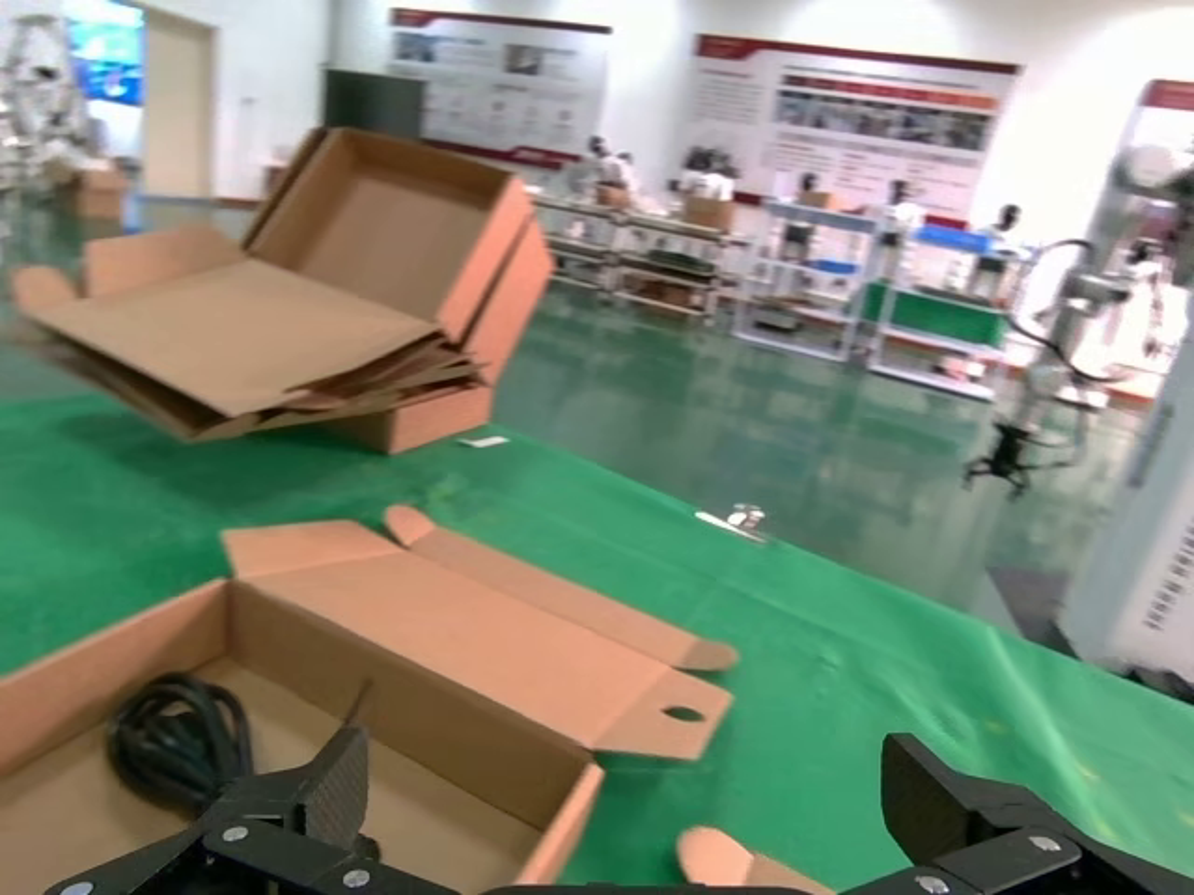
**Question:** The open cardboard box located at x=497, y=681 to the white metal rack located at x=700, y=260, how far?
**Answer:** roughly 544.7cm

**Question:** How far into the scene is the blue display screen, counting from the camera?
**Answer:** roughly 529.6cm

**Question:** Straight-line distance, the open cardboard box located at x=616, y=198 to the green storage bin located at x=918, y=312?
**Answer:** roughly 245.4cm

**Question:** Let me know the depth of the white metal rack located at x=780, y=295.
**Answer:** roughly 550.7cm

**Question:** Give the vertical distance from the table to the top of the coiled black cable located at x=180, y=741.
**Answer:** roughly 2.9cm

